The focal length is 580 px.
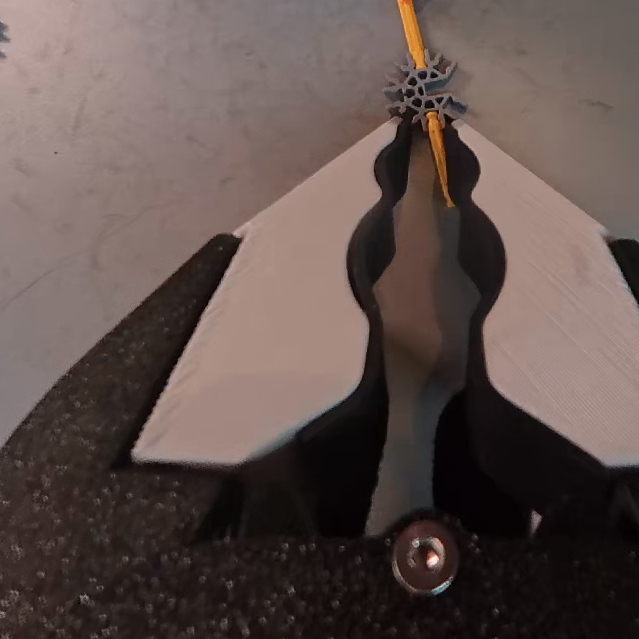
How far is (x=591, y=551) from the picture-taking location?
54mm

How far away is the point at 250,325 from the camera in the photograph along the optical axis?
86 mm

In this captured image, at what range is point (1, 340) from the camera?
0.171m

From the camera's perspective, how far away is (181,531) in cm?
6.7

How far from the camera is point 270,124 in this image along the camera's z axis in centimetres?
15.5

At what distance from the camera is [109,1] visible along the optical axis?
16.2cm

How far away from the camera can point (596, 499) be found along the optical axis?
61 mm

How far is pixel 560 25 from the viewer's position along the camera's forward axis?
13.7cm

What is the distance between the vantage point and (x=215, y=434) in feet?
0.245
